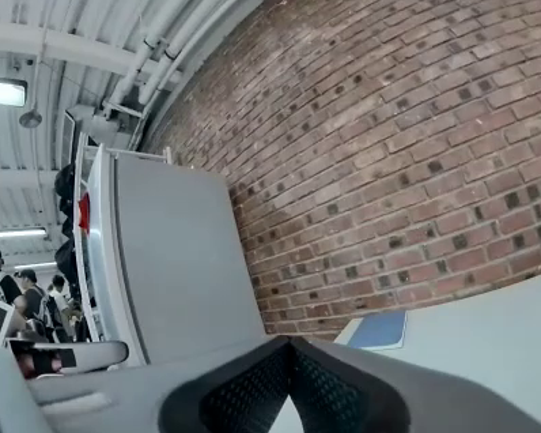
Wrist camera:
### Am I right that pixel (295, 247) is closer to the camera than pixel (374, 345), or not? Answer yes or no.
no

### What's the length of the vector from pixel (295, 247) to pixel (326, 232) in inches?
5.9 in

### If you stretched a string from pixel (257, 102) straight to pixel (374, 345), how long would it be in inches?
42.8 in

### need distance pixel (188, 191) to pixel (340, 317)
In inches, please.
30.2 in

